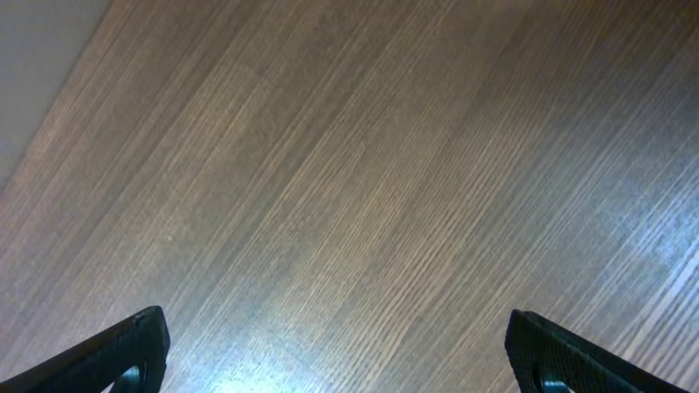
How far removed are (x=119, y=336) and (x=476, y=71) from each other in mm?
271

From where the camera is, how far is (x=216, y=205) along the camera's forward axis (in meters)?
0.298

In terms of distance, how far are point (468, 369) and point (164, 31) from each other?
0.382 m

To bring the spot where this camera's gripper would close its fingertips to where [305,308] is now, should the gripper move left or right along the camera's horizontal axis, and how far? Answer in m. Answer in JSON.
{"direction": "left", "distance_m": 0.032}

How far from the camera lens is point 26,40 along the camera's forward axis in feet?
0.964

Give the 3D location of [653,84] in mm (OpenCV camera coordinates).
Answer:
(212, -76, 242)

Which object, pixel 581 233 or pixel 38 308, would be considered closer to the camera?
pixel 581 233

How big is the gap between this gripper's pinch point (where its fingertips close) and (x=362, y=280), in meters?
0.177

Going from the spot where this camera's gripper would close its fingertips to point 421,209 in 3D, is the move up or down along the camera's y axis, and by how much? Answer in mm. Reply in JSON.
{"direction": "up", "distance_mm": 24}

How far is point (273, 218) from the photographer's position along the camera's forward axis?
287 millimetres

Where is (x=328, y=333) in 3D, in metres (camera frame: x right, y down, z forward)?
(-0.014, 0.106, 0.270)

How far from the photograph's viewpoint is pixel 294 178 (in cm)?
28.7

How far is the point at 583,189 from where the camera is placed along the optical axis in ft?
0.803

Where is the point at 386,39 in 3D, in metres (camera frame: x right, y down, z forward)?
(0.032, -0.124, 0.283)

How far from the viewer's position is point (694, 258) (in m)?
0.228

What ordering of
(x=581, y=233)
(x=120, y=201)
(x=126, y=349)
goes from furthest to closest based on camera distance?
(x=120, y=201), (x=581, y=233), (x=126, y=349)

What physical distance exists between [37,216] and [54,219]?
0.77 inches

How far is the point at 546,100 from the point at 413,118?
0.096 metres

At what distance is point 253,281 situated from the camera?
0.285m

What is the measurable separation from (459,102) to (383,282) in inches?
5.79

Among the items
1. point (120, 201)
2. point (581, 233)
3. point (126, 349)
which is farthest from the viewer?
point (120, 201)

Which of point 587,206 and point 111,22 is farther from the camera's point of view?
point 111,22

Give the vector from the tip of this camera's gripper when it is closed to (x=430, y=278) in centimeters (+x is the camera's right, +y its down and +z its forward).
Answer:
(6.2, 2.6, 16.4)

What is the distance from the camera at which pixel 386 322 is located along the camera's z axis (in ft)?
0.861

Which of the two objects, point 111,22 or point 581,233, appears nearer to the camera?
point 581,233

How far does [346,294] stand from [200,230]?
0.442 feet

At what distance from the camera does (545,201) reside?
24.9 cm
